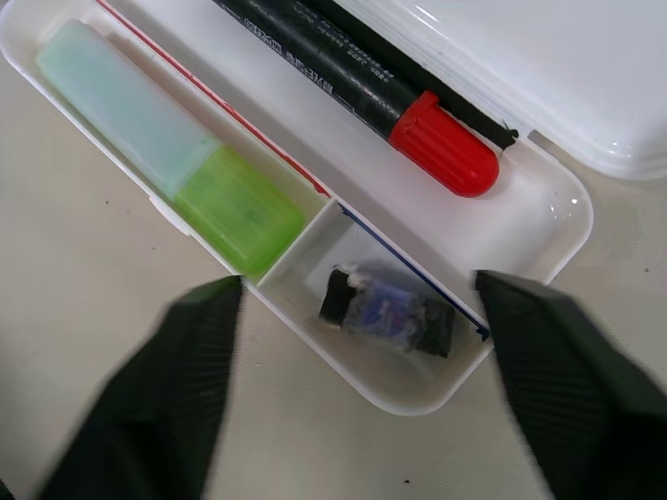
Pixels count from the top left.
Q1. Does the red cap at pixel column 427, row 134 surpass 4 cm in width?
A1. no

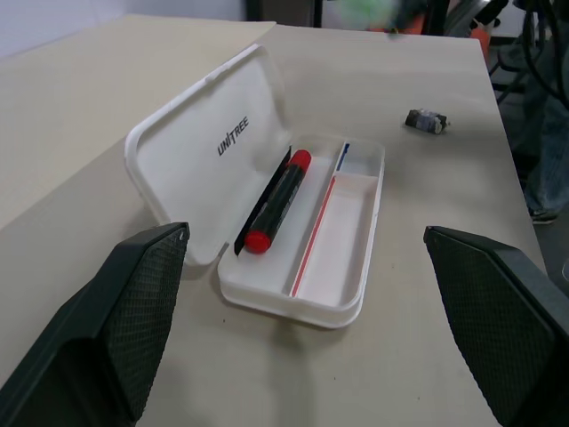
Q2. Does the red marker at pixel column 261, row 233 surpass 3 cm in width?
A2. no

